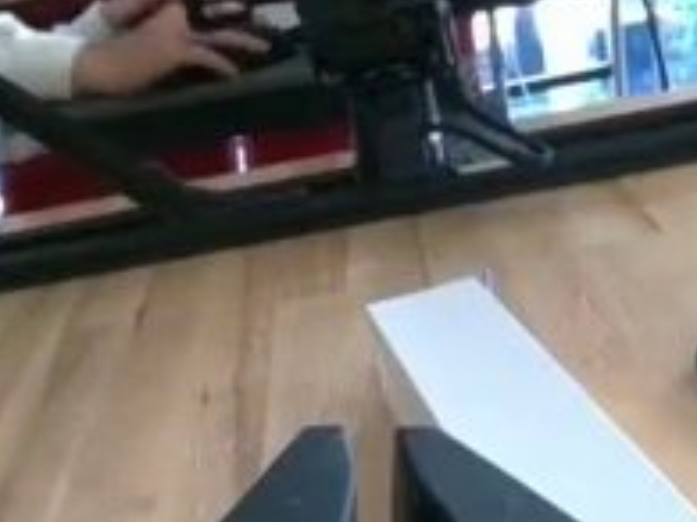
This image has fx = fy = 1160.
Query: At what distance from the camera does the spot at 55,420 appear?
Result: That's 0.558 meters.
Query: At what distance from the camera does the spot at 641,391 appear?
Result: That's 0.489 meters.
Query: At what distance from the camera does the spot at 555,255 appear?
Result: That's 0.641 meters.
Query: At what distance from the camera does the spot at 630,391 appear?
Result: That's 0.490 meters.
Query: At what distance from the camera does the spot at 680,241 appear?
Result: That's 0.630 meters.
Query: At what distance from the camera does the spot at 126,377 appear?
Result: That's 0.594 meters.
